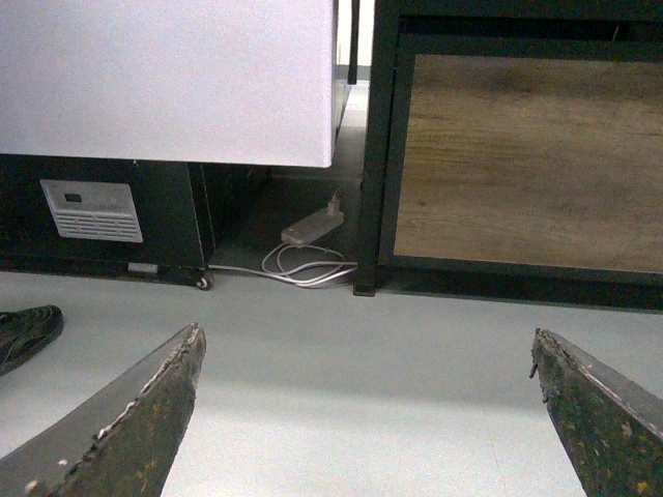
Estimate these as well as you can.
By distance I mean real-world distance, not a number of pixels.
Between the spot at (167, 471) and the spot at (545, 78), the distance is 81 cm.
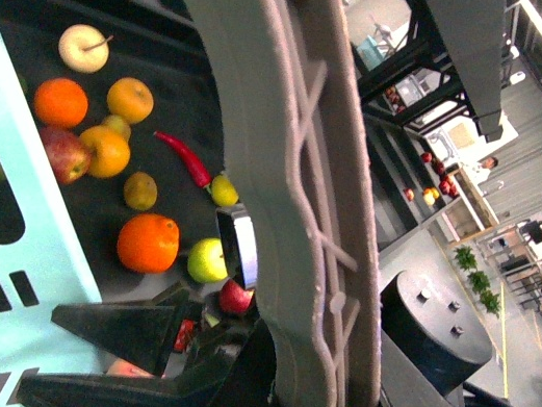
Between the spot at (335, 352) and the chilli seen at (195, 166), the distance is 83 cm.
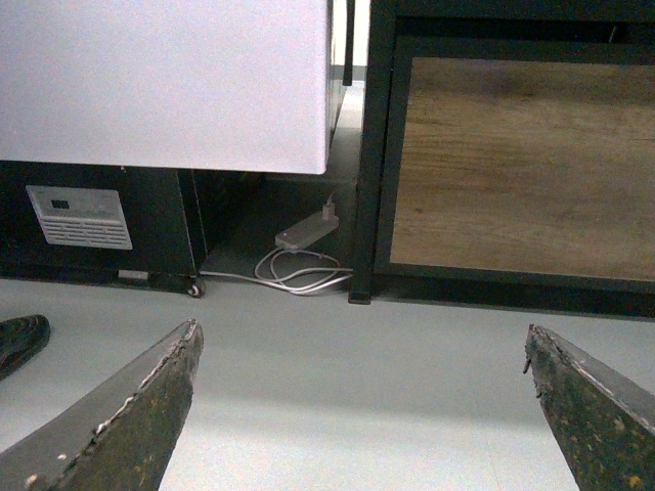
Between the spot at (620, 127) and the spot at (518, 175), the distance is 18 cm.
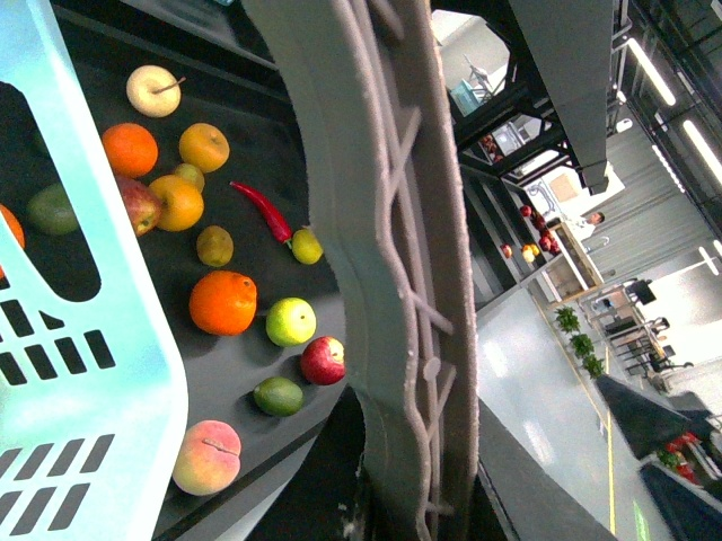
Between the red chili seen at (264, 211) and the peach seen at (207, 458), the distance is 50 cm.
